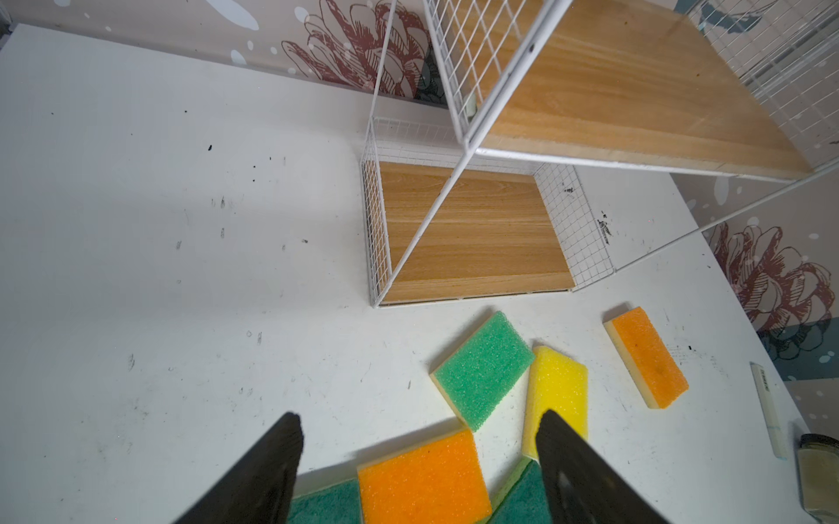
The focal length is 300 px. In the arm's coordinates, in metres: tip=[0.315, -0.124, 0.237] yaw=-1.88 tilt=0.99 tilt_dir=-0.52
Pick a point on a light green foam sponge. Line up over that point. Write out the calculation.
Light green foam sponge: pixel (479, 374)
Spot straight below the gripper: (342, 426)
Offset right in the picture ≈ 0.141 m
Offset up in the picture ≈ 0.048 m
Picture right, in the arm's axes = (cos(yaw), sin(yaw)) = (cos(-1.88), sin(-1.88)) = (-0.304, -0.953)
Picture up, in the arm's axes = (-sin(yaw), cos(yaw)) = (0.953, -0.304)
Move = offset right · picture right + offset up · picture up = 0.141 · (-0.304, -0.953) + 0.048 · (0.953, -0.304) = (0.003, -0.149) m
Goal = tip + move = (0.315, -0.124) + (0.003, -0.149) = (0.318, -0.273) m
Length of the move = √(0.003² + (-0.149)²) = 0.149 m
Lined up to begin with (within 0.02 m)? 0.149 ≥ 0.02, so no
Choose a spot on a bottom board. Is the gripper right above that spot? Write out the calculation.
Bottom board: pixel (487, 249)
Spot straight below the gripper: (342, 426)
Offset right in the picture ≈ 0.172 m
Offset up in the picture ≈ 0.201 m
Picture right, in the arm's axes = (cos(yaw), sin(yaw)) = (cos(-1.88), sin(-1.88)) = (-0.304, -0.953)
Picture up, in the arm's axes = (-sin(yaw), cos(yaw)) = (0.953, -0.304)
Move = offset right · picture right + offset up · picture up = 0.172 · (-0.304, -0.953) + 0.201 · (0.953, -0.304) = (0.139, -0.225) m
Goal = tip + move = (0.315, -0.124) + (0.139, -0.225) = (0.454, -0.349) m
Length of the move = √(0.139² + (-0.225)²) = 0.264 m
Lined up (within 0.02 m)? 0.264 ≥ 0.02, so no
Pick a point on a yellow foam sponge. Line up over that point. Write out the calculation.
Yellow foam sponge: pixel (557, 388)
Spot straight below the gripper: (342, 426)
Offset right in the picture ≈ 0.243 m
Offset up in the picture ≈ 0.037 m
Picture right, in the arm's axes = (cos(yaw), sin(yaw)) = (cos(-1.88), sin(-1.88)) = (-0.304, -0.953)
Picture up, in the arm's axes = (-sin(yaw), cos(yaw)) = (0.953, -0.304)
Move = offset right · picture right + offset up · picture up = 0.243 · (-0.304, -0.953) + 0.037 · (0.953, -0.304) = (-0.039, -0.243) m
Goal = tip + move = (0.315, -0.124) + (-0.039, -0.243) = (0.276, -0.367) m
Length of the move = √((-0.039)² + (-0.243)²) = 0.246 m
Lined up to begin with (within 0.02 m)? 0.246 ≥ 0.02, so no
